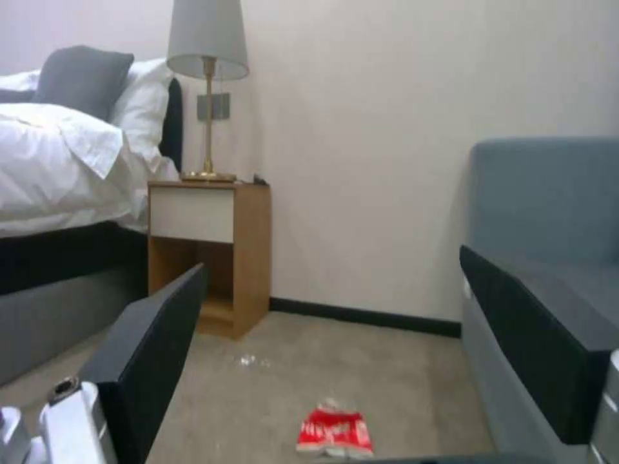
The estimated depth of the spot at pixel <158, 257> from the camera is 1291 millimeters.
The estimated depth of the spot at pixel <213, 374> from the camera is 957 millimeters.
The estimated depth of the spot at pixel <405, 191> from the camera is 1291 millimeters.
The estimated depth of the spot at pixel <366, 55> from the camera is 1297 millimeters.
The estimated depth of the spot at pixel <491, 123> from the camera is 1185 millimeters.
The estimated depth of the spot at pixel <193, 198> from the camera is 1180 millimeters.
